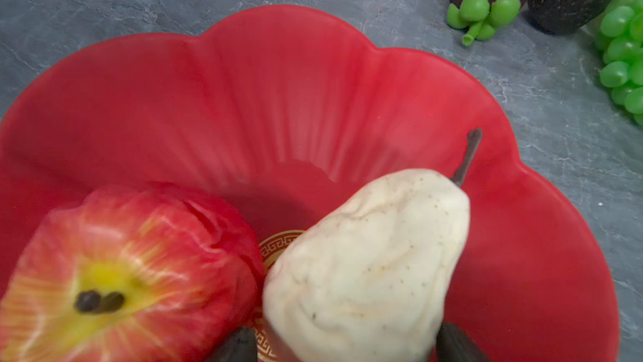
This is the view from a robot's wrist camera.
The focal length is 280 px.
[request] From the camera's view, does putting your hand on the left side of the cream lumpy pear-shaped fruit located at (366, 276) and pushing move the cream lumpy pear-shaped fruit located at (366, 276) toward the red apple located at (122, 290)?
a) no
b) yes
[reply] a) no
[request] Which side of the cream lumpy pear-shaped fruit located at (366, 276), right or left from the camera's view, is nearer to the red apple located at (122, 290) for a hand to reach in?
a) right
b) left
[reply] b) left
